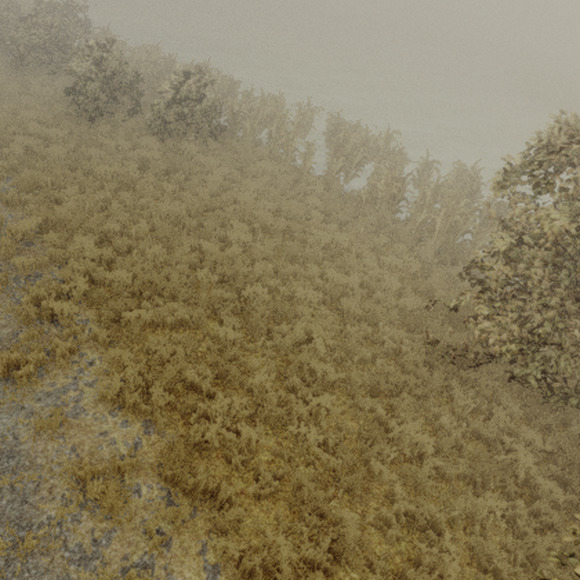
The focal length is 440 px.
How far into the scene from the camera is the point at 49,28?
731 inches

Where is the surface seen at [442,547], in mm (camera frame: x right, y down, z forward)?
(1979, 3382, 6332)

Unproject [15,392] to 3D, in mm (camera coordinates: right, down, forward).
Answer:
(-4365, 1627, 6761)

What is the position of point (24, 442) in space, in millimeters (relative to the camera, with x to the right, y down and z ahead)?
(-3848, 2193, 6203)

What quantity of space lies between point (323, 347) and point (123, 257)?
197 inches

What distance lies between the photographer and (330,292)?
1052cm

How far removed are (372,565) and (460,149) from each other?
2286 centimetres

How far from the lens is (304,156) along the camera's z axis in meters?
15.3

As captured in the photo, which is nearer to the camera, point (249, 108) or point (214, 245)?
point (214, 245)

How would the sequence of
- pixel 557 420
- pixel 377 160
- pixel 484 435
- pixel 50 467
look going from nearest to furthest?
pixel 50 467 → pixel 484 435 → pixel 557 420 → pixel 377 160

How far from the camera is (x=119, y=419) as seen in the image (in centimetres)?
686

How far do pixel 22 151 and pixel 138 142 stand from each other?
3.98m

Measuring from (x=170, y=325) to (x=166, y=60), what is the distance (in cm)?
1975

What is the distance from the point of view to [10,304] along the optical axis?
8.11 m

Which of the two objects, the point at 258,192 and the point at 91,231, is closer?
the point at 91,231

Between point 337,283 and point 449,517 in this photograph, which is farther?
point 337,283

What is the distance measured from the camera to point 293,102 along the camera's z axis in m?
25.8

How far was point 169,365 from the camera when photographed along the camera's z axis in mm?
7322

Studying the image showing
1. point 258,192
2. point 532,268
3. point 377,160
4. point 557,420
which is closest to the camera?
point 532,268

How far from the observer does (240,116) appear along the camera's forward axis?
17594mm

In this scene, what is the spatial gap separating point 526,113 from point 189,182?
1291 inches
